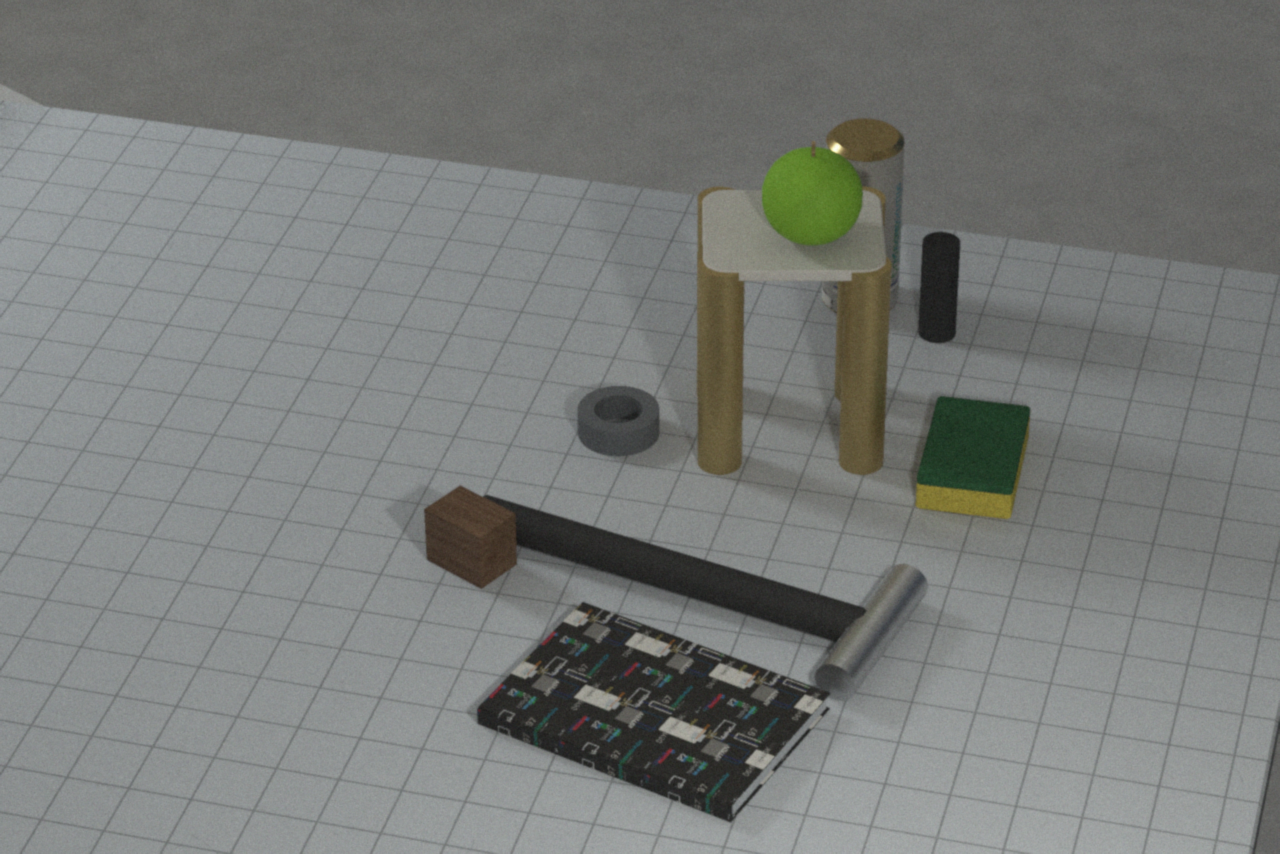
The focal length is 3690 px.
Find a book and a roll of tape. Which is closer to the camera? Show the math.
Book: at (655, 710), depth ≈ 218.5 cm
Roll of tape: at (618, 433), depth ≈ 240.7 cm
Depths: 218.5 < 240.7
Closer to the camera: book
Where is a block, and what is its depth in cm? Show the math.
Pixel: (470, 536)
Edge pixels: (424, 513), (516, 560)
Size in pixels = sqrt((516 - 424)^2 + (560 - 513)^2) = 103 px
Real size ≈ 6.5 cm
Depth = focal length * real size / size in pixels = 3690 * 6.5 / 103 = 232.9 cm
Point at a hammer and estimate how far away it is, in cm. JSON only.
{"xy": [741, 591], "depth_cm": 226.4}
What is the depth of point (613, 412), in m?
2.45
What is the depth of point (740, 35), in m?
4.50
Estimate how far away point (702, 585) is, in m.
2.27
